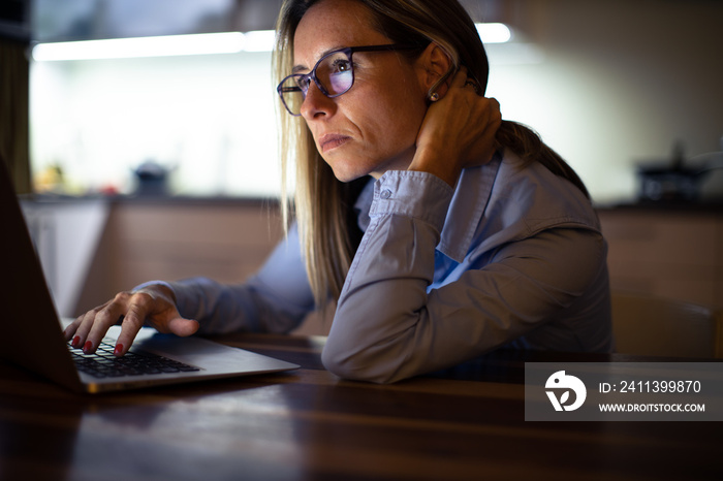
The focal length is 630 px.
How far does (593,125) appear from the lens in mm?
3404

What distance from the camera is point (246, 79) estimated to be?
3844mm

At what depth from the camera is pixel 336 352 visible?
708 millimetres

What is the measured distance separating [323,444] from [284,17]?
0.91 meters

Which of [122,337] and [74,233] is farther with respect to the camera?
[74,233]

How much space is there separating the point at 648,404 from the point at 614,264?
2.16 meters

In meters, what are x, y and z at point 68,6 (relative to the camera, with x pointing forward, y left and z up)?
(3.53, 1.65, 1.32)

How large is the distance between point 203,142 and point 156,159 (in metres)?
0.34

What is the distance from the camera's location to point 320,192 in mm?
1228

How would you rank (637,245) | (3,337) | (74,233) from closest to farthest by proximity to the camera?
1. (3,337)
2. (637,245)
3. (74,233)

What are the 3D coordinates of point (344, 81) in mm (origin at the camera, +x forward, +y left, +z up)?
(987, 27, 251)

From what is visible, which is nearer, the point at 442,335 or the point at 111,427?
the point at 111,427

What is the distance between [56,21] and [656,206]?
3.30 m

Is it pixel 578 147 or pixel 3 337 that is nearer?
pixel 3 337

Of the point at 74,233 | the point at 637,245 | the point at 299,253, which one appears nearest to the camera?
the point at 299,253

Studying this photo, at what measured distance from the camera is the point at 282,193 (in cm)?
130

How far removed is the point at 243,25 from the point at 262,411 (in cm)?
307

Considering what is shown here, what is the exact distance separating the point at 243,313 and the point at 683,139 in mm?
2966

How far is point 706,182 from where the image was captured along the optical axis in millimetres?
3248

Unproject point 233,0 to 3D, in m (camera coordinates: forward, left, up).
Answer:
(3.29, 0.67, 1.26)

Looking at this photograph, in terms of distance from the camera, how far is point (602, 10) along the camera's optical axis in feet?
10.9

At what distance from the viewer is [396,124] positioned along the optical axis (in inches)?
39.7

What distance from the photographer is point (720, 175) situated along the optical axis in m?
3.22
